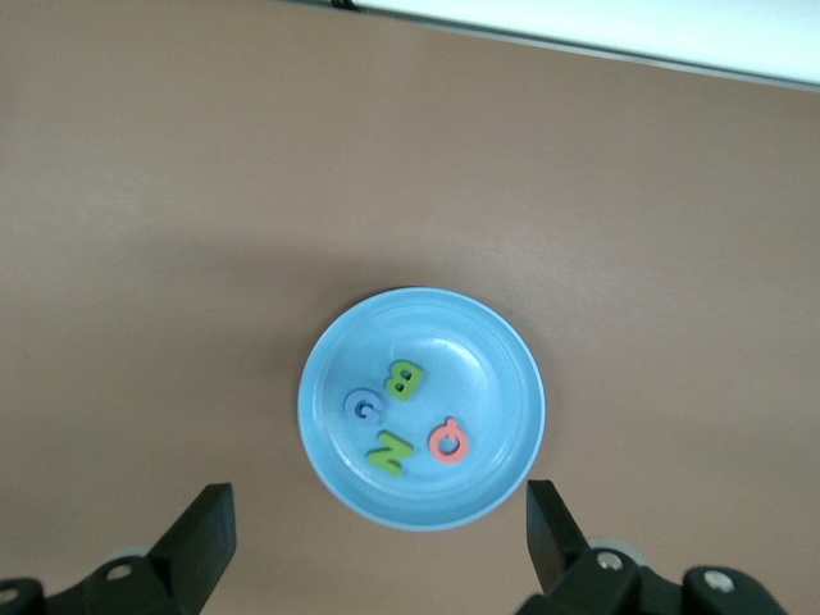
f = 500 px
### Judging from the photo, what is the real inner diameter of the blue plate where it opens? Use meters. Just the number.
0.188

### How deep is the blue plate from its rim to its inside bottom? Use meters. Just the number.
0.019

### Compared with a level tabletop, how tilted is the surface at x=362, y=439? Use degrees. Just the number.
6

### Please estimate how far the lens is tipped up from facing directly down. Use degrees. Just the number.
5

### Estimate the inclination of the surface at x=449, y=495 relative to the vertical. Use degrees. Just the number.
69

